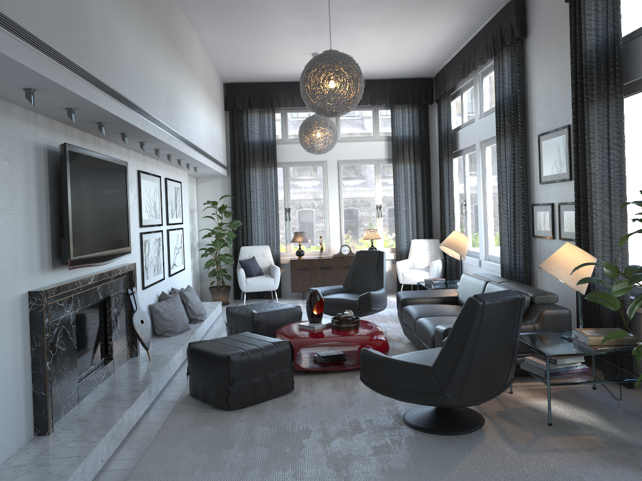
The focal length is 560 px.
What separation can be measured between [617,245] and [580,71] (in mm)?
1367

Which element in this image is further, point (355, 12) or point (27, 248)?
point (355, 12)

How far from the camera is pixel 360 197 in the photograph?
8660 millimetres

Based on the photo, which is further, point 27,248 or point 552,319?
point 552,319

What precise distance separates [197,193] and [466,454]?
21.2 feet

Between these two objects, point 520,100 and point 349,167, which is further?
point 349,167

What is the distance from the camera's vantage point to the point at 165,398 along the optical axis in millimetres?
3931

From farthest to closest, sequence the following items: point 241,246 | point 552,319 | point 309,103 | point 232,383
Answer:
1. point 241,246
2. point 309,103
3. point 552,319
4. point 232,383

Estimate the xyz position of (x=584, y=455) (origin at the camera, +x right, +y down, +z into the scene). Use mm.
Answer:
(1319, 1189, 2780)

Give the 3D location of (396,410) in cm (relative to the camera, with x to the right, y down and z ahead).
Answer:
(47, 121, 349)

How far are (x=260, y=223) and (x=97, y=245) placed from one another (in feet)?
15.9

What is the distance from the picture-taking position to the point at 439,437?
10.1ft

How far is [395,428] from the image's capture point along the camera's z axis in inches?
126

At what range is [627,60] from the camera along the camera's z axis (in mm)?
3804

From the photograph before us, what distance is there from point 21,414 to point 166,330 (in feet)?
8.11

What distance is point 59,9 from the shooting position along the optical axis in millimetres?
2512

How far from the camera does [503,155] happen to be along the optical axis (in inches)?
229

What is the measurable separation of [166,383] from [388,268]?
4.99 m

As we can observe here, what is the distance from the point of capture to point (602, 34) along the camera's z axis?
3891mm

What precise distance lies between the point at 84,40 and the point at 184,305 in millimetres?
3708

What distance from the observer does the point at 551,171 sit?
496cm

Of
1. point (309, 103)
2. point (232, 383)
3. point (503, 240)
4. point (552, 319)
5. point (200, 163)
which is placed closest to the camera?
point (232, 383)

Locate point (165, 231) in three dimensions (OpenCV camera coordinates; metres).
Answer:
(-1.68, 0.14, 5.99)
